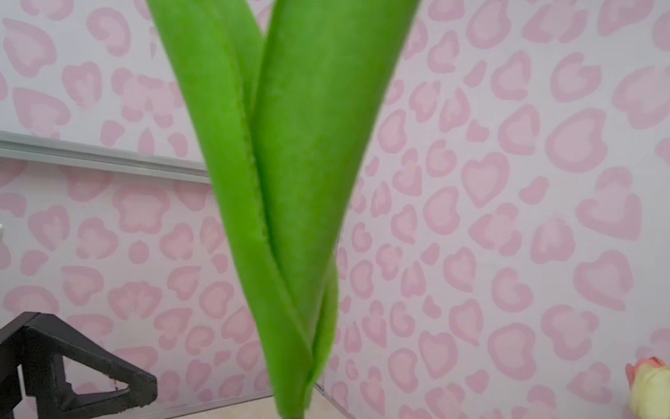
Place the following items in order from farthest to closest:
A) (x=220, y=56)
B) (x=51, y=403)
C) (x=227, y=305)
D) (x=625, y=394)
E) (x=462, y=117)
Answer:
(x=227, y=305) → (x=462, y=117) → (x=625, y=394) → (x=51, y=403) → (x=220, y=56)

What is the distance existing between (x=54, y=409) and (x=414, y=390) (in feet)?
1.895

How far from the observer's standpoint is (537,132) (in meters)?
0.583

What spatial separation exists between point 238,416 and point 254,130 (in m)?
0.706

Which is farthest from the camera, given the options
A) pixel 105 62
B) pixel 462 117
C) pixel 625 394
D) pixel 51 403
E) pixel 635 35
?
pixel 462 117

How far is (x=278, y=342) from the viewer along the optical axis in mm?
73

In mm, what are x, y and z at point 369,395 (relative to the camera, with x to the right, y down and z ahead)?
(64, 335, 739)

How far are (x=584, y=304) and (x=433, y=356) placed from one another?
231mm

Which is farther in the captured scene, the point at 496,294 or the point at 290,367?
the point at 496,294

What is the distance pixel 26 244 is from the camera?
527 mm

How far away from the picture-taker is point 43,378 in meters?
0.206

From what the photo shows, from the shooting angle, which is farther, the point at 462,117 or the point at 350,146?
the point at 462,117

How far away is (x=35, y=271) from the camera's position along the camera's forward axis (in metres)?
0.537

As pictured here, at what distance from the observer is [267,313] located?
0.232ft

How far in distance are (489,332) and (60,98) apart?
68.0 centimetres

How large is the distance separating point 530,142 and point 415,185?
187 millimetres

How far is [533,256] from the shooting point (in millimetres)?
561

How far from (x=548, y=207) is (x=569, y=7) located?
0.237 meters

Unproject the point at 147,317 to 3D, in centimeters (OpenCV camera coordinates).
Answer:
(-32.9, 17.8, 64.9)

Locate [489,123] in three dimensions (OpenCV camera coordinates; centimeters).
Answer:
(22.1, -11.3, 63.4)

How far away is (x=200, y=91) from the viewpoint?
0.208ft

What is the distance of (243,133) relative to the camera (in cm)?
6.4

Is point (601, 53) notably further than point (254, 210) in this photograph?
Yes
